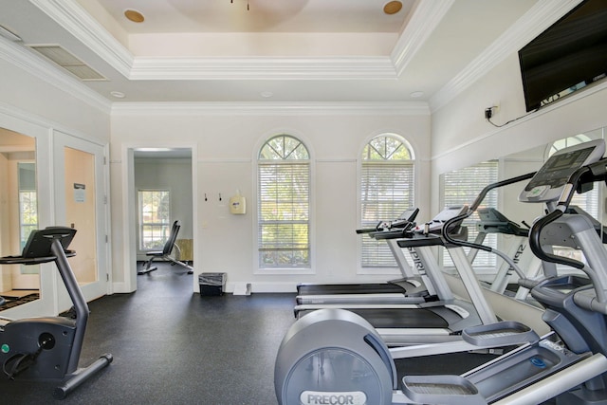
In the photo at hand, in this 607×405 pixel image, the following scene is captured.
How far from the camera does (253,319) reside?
11.2ft

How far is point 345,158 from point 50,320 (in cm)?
379

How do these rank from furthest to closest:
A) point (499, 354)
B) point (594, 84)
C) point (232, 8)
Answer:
point (232, 8)
point (499, 354)
point (594, 84)

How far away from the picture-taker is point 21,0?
87.3 inches

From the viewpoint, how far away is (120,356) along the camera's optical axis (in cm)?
259

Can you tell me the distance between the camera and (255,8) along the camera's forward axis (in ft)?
10.3

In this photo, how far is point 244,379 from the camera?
7.30 feet

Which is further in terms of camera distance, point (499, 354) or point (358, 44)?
point (358, 44)

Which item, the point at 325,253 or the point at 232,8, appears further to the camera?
the point at 325,253

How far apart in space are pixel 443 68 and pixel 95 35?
3.78 metres

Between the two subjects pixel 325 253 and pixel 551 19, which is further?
pixel 325 253

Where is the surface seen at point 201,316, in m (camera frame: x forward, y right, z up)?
(3.54, -1.28, -1.43)

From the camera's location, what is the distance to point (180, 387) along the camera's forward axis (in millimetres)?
2145

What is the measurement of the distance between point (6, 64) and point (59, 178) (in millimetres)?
1275

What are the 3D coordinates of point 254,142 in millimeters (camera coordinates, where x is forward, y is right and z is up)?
(4449, -772, 944)

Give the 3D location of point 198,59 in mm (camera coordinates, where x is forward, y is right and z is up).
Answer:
(3443, -1282, 1752)

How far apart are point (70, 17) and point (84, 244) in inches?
115

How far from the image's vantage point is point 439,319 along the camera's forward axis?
2.59 metres

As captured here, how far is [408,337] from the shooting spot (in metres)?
2.32

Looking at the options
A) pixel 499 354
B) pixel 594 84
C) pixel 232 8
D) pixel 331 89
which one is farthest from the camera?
pixel 331 89

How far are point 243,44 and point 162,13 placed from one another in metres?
0.93

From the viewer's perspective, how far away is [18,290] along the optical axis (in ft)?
9.99

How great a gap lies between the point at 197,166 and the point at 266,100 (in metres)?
1.50
